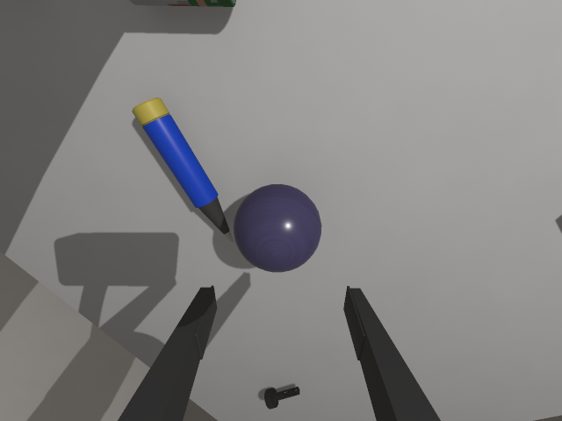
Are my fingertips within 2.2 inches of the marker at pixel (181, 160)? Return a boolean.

false

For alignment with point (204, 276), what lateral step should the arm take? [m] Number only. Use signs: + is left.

+0.068

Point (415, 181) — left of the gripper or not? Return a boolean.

false

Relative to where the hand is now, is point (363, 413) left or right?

right

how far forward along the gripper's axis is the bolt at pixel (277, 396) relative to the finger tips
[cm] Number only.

8.5

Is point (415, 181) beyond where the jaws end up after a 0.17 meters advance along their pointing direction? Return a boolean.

false

